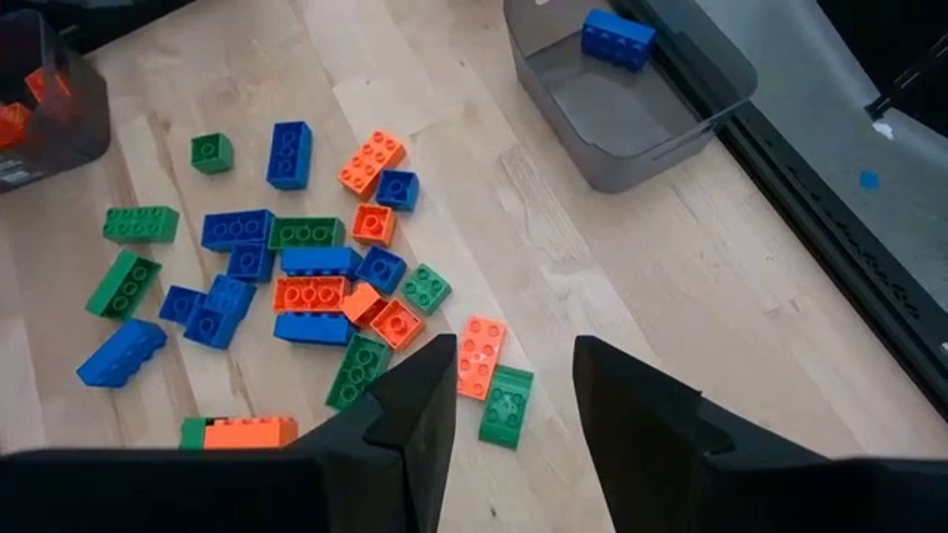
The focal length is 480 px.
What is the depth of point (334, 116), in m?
0.501
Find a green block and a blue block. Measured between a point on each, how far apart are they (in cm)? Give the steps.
Green block: at (113, 302), depth ≈ 43.7 cm
Blue block: at (107, 370), depth ≈ 41.4 cm
Difference across the image ≈ 5.9 cm
Depth difference = 43.7 − 41.4 = 2.3 cm
Straight-line distance = √(difference across the image² + depth difference²) = √(5.9² + 2.3²) = 6.3 cm
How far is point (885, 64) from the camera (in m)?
1.254
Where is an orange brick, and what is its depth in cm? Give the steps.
Position in the image: (482, 339)
Edge pixels: (467, 394), (487, 320)
Span in pixels = √((487 − 467)² + (394 − 320)²) = 77 px
True span ≈ 6.2 cm
Distance = focal length × true span ÷ span in pixels = 480 × 6.2 ÷ 77 = 38.6 cm
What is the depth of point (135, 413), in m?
0.430
